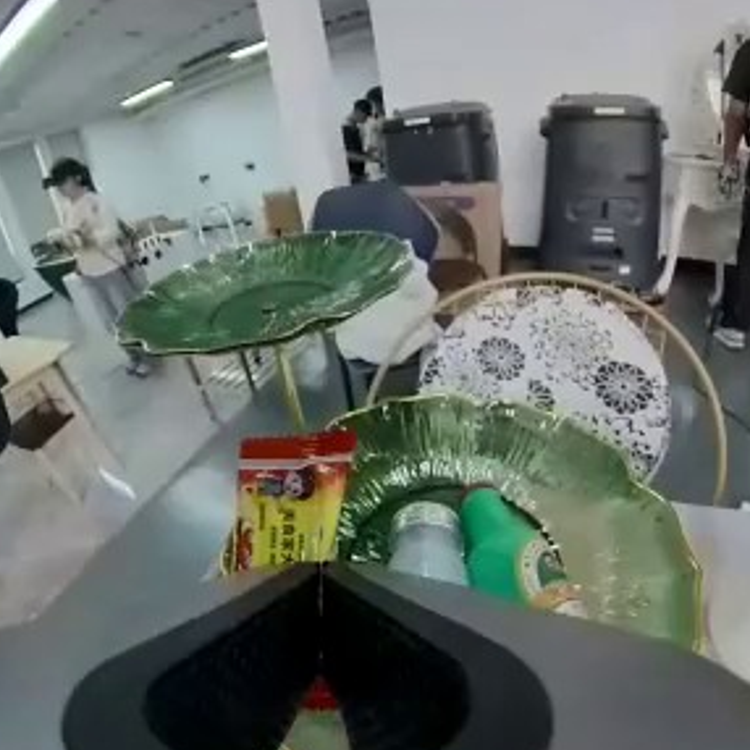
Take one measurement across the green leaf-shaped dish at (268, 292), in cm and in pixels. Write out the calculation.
Real span ≈ 16.2 cm
Opposite edges: (115, 330), (410, 256)
Apparent span = √((410 - 115)² + (330 - 256)²) = 304 px
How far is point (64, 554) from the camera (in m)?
1.48
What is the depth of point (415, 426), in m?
0.23
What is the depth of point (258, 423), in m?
1.70
